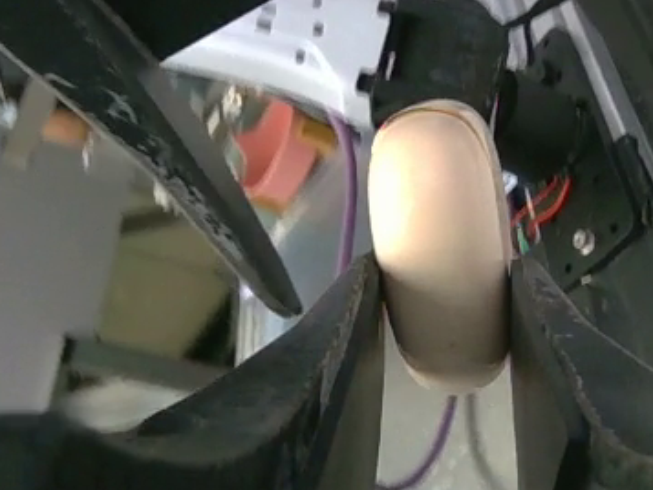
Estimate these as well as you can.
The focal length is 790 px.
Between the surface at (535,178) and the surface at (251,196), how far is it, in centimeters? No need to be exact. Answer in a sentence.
The surface at (251,196) and the surface at (535,178) sit about 48cm from each other.
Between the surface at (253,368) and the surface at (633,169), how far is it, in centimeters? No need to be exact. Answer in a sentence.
The surface at (633,169) and the surface at (253,368) sit about 40cm from each other.
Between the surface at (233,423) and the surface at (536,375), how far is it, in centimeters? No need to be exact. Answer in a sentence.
The surface at (536,375) and the surface at (233,423) sit about 4cm from each other.
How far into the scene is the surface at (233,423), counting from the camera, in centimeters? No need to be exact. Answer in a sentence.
From the look of it, the surface at (233,423) is 8cm from the camera.
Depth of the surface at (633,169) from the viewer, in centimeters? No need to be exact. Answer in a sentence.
The range from the camera to the surface at (633,169) is 44cm.
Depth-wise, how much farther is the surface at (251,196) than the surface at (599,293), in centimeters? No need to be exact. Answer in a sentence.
How much farther the surface at (251,196) is than the surface at (599,293) from the camera: 48cm.
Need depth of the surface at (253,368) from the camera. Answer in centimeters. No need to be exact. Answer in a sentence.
Along the camera's viewing axis, the surface at (253,368) is 10cm out.
